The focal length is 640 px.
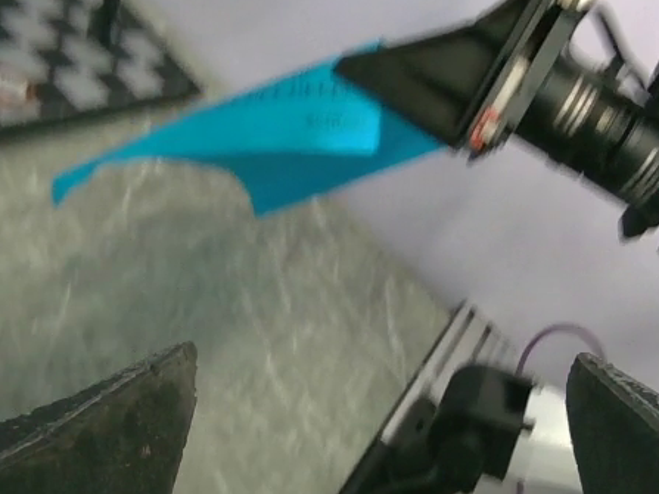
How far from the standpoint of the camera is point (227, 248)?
626 millimetres

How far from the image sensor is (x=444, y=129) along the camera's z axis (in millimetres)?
350

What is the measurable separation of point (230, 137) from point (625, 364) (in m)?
0.591

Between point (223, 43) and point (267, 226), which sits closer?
point (267, 226)

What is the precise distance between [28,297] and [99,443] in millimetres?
417

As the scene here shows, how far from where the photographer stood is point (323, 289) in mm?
669

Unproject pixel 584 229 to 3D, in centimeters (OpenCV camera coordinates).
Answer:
(28.9, -2.1, 69.5)

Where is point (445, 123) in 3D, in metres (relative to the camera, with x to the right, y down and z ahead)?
(0.065, -0.068, 0.350)

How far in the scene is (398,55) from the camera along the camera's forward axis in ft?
1.175

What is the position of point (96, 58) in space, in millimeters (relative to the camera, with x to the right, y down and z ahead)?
(-222, -181, 654)

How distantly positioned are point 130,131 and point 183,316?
0.681 feet

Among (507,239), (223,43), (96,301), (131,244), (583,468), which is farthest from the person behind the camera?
(223,43)

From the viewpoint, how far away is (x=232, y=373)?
53.9 cm

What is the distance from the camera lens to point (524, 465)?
460 millimetres

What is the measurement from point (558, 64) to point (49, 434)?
315 mm

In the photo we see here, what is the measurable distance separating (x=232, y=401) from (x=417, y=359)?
24.1cm

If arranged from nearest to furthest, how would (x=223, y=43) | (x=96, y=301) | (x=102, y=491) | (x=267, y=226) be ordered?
1. (x=102, y=491)
2. (x=96, y=301)
3. (x=267, y=226)
4. (x=223, y=43)

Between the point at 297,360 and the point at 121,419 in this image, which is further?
the point at 297,360

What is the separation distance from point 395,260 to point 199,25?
37.4 cm

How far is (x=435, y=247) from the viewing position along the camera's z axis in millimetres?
786

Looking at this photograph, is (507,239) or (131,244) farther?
(507,239)

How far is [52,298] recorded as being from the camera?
19.36 inches

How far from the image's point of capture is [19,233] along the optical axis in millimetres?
512
